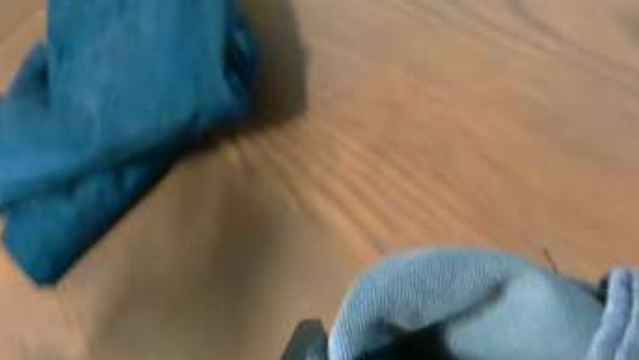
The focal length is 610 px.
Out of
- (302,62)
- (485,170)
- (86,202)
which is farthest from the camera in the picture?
(302,62)

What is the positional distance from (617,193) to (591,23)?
0.475ft

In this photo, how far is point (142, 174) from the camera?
1.670ft

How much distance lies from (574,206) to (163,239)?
12.34 inches

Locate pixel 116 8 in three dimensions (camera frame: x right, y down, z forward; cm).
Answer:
(-19.1, -16.2, 56.5)

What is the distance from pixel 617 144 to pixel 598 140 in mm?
11

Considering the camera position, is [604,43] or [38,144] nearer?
[604,43]

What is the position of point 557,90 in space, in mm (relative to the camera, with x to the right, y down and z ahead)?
(167, -63, 416)

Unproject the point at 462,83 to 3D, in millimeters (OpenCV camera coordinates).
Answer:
(109, -74, 454)

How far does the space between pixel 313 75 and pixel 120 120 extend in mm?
166

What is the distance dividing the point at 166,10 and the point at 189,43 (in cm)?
4.8

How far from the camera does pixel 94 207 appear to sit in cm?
50.1

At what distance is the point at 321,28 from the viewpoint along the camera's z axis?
558mm

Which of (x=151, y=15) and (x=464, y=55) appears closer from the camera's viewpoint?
(x=464, y=55)

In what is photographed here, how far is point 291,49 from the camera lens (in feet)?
1.834

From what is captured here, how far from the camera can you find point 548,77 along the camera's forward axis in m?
0.425

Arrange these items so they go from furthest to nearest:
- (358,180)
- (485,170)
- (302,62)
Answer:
(302,62)
(358,180)
(485,170)

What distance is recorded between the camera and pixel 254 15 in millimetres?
613

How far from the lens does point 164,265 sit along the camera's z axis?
1.583 ft

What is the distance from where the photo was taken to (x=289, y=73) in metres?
0.542

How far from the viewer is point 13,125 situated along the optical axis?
53.9cm

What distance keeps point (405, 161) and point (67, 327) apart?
0.974 feet

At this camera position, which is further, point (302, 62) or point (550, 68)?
point (302, 62)
